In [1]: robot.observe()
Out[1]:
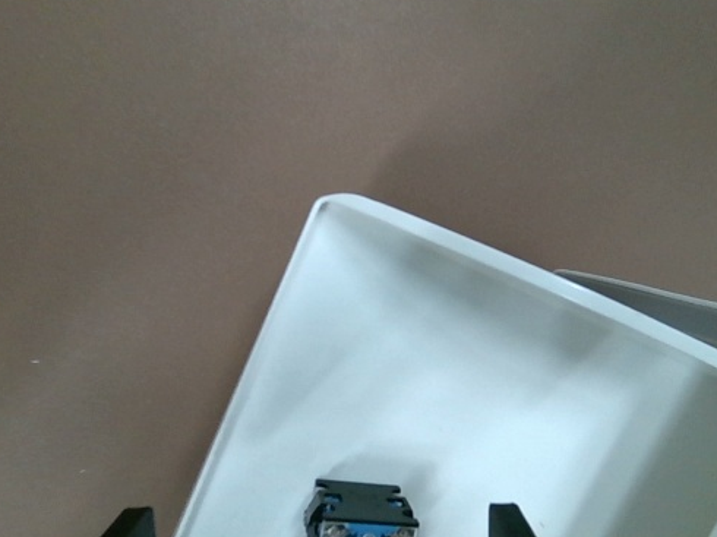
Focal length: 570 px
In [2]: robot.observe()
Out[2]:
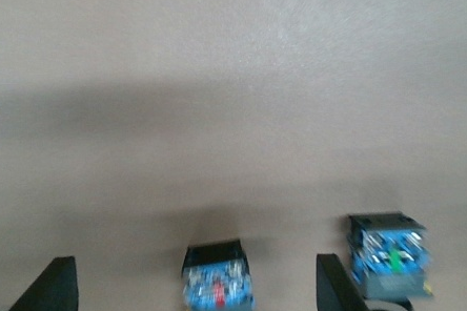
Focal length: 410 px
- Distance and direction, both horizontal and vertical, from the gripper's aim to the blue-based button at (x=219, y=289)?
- 9 mm right and 36 mm down should do it.
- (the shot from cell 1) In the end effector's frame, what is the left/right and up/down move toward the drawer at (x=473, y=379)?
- 53 mm right and 28 mm up to line up with the drawer at (x=473, y=379).
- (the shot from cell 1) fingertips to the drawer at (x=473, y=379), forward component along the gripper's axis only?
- 46 mm more.
